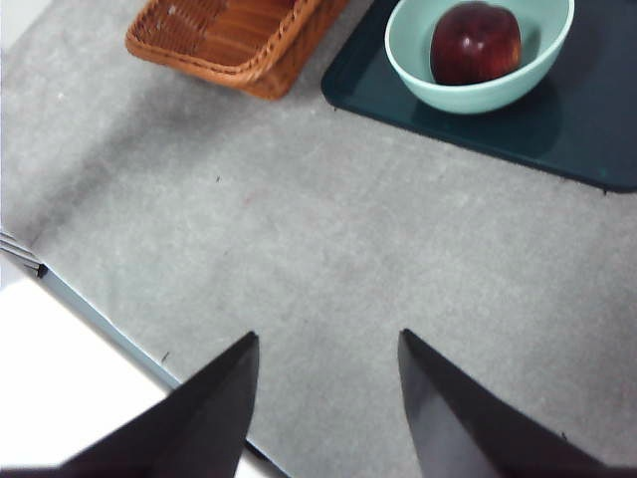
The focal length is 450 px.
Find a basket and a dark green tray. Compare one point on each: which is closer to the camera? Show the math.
Basket: at (249, 45), depth ≈ 45.2 cm
Dark green tray: at (571, 128), depth ≈ 30.5 cm
Depths: 30.5 < 45.2
Closer to the camera: dark green tray
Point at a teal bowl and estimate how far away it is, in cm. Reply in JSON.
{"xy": [544, 20], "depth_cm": 30.9}
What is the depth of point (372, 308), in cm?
30.6
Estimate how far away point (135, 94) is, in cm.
50.2
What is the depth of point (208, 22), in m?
0.483
